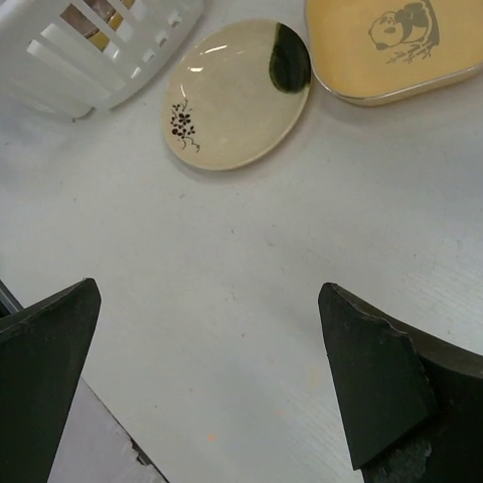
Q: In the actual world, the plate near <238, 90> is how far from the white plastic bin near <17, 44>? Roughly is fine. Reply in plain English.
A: The distance from the plate near <238, 90> to the white plastic bin near <17, 44> is 19 cm.
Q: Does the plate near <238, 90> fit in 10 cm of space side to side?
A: No
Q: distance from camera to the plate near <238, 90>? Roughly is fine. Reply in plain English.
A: The z-distance from the camera to the plate near <238, 90> is 37 cm.
